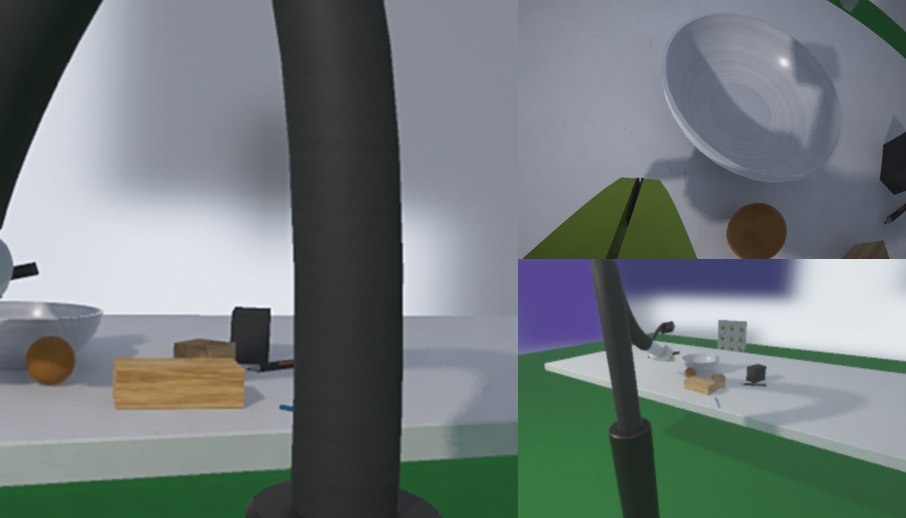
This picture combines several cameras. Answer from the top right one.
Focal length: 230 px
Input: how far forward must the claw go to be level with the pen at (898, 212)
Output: About 3.5 centimeters along the axis.
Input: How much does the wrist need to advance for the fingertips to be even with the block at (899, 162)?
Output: Still 7.3 centimeters.
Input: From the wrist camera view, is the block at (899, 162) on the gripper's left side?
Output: no
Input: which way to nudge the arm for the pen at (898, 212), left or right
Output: I'd say right.
